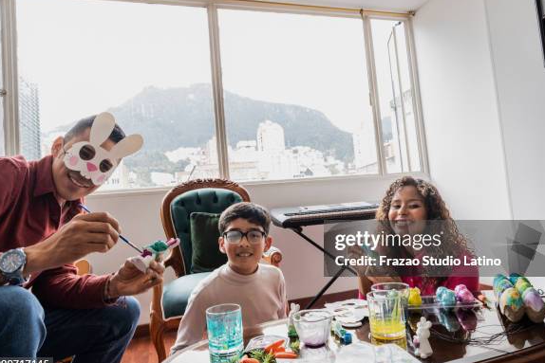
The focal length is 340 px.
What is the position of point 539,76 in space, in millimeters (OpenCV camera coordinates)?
(1690, -666, 2170)

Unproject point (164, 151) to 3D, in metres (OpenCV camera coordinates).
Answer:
(-0.82, -0.23, 2.60)

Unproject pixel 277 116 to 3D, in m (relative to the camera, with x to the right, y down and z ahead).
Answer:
(0.04, -0.56, 2.90)

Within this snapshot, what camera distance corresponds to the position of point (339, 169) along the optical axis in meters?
3.02

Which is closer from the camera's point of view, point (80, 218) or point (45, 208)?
point (80, 218)

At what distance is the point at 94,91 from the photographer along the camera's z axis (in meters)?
2.50

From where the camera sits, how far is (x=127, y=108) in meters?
2.56

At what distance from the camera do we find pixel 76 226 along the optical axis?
90 cm

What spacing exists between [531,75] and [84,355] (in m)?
2.87

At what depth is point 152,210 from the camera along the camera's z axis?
7.96 feet

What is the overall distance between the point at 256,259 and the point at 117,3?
7.79 ft

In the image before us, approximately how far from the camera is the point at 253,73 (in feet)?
9.44

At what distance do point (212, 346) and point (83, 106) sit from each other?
228 centimetres

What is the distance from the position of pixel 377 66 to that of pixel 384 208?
2004mm

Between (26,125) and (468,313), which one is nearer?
(468,313)

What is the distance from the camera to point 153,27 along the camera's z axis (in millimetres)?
2666

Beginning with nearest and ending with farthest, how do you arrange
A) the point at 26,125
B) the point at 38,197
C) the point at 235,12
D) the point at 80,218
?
1. the point at 80,218
2. the point at 38,197
3. the point at 26,125
4. the point at 235,12

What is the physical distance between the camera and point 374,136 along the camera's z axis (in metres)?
3.15

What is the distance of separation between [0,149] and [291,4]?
244cm

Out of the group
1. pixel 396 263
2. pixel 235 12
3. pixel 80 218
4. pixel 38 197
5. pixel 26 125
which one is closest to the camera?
pixel 80 218

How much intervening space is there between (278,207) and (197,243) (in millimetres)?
943

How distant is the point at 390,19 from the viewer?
3264 millimetres

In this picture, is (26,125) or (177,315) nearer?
(177,315)
